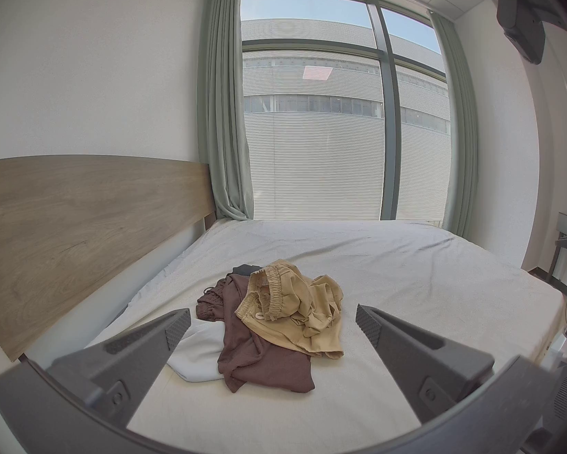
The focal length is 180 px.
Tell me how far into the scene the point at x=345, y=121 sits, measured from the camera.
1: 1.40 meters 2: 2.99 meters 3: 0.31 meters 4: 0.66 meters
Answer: 1: 1.40 meters
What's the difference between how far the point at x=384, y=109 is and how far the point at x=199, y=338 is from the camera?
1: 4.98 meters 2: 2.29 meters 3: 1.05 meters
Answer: 3: 1.05 meters
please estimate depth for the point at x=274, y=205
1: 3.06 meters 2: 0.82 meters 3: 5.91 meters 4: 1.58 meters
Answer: 4: 1.58 meters
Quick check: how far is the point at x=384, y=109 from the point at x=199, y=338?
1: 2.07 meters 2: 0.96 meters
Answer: 1: 2.07 meters
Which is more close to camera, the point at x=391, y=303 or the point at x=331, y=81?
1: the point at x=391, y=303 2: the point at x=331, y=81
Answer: 1: the point at x=391, y=303
